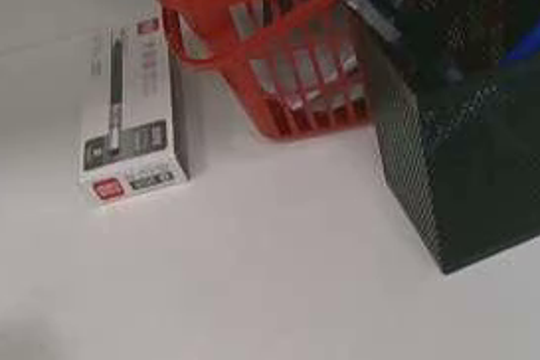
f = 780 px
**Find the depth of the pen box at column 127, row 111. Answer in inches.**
Estimated at 18.0 in.

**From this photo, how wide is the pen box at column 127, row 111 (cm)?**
Somewhere near 5.9 cm.

